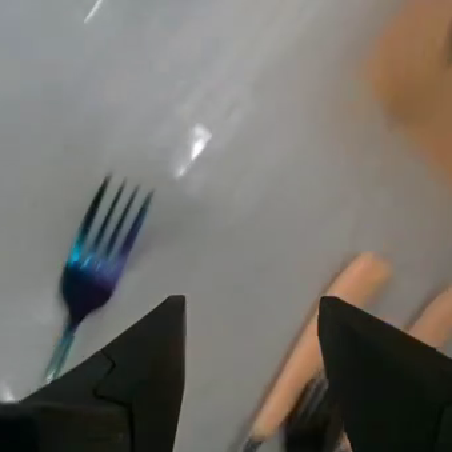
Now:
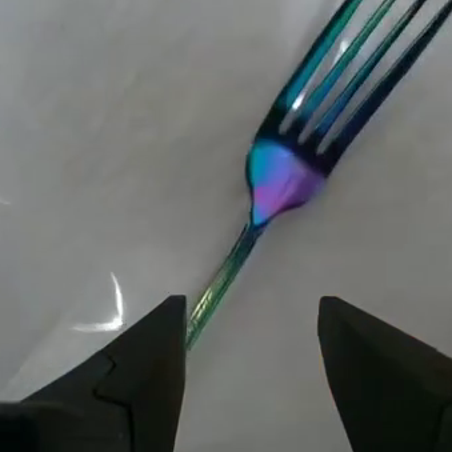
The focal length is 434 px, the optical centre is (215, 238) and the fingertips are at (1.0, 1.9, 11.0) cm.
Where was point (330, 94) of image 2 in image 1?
[101, 245]
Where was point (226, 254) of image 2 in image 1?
[57, 344]
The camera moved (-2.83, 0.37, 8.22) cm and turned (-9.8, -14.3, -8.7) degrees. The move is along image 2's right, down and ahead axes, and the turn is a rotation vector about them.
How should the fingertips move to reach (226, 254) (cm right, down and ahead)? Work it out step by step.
Match in image 1: (57, 344)
Lens distortion: small
With the camera's turn undone = (57, 344) rotated by (9.8, 14.3, 8.7) degrees = (166, 249)
Parallax in x = 166 - 226 = -60 px
Pixels from centre = 166 - 215 = -49 px
Depth = (focal length × move right - pixels from centre × move ahead) / parallax = (434 × (-2.83) - (-49) × 8.22) / (-60) = (-1228.22 - (-402.78)) / (-60) = -825.44 / (-60) = 13.8 cm
Right of the camera = (x - centre x) × depth / focal length = (226 - 215) × 13.8 / 434 = 0.3 cm
Down from the camera = (y - centre y) × depth / focal length = (254 - 238) × 13.8 / 434 = 0.5 cm
Offset = (right, down, depth) - fingertips = (0.3, 0.5, 13.8) - (1.0, 1.9, 11.0) = (-0.7, -1.4, 2.8) cm
Between the fingers? no
